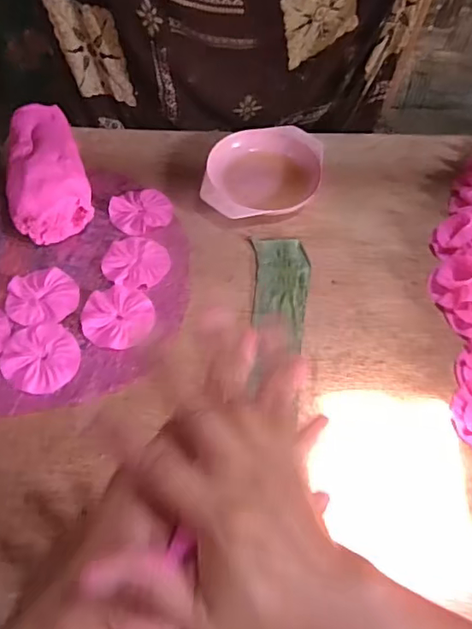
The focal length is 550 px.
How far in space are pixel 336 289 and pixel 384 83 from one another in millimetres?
307

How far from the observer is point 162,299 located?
607 millimetres

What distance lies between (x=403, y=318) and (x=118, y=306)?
0.326m

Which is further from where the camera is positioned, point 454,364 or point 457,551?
point 454,364

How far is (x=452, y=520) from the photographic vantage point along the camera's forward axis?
0.543 m

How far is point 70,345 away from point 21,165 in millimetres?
224

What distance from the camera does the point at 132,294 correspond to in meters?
0.606

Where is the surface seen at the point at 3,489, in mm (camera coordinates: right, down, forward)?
(-207, 151, 499)

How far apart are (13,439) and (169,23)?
1.656 ft

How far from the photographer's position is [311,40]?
2.228ft

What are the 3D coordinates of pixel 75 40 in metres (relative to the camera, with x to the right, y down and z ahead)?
(-0.204, -0.348, 0.643)

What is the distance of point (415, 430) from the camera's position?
583 millimetres

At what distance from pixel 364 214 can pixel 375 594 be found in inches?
19.57

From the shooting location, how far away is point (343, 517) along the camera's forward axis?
528mm

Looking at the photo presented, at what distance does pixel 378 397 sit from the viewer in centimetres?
59.5

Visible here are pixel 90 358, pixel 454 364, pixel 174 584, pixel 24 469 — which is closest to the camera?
pixel 174 584

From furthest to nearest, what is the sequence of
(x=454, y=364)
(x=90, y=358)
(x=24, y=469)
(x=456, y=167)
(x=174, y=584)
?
1. (x=456, y=167)
2. (x=454, y=364)
3. (x=90, y=358)
4. (x=24, y=469)
5. (x=174, y=584)

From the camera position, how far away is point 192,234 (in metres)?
0.663

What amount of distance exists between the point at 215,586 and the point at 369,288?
47.1 centimetres

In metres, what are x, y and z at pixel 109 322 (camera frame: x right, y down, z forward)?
(-0.138, 0.006, 0.587)

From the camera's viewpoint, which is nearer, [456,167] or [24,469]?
[24,469]

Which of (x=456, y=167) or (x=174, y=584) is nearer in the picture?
(x=174, y=584)

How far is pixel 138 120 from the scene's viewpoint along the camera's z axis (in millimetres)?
760
